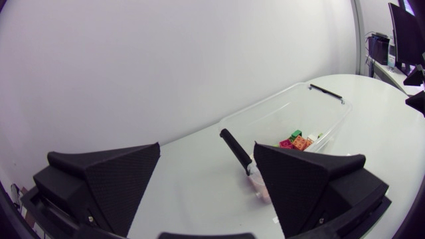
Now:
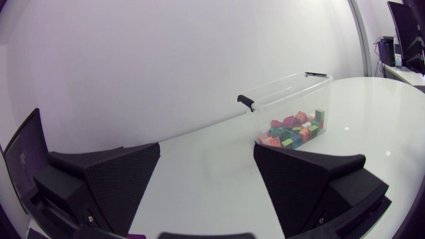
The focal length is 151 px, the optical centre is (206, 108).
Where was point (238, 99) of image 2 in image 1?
[221, 135]
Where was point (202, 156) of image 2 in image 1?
[176, 191]
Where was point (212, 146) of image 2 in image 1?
[186, 175]
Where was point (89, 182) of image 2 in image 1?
on the gripper
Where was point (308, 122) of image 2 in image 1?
hidden
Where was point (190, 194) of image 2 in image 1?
out of view
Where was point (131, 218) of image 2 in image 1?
on the gripper
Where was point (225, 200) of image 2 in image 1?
out of view
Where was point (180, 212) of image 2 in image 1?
out of view
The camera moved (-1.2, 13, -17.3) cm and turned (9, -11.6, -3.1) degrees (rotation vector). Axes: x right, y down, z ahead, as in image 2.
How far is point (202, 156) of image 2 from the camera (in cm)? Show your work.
Match in image 1: (176, 191)
Lens distortion: too large to triangulate
Estimated depth: about 53.6 cm
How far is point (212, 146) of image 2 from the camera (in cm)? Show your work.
Match in image 1: (186, 175)
Lens distortion: too large to triangulate
Estimated depth: about 58.2 cm
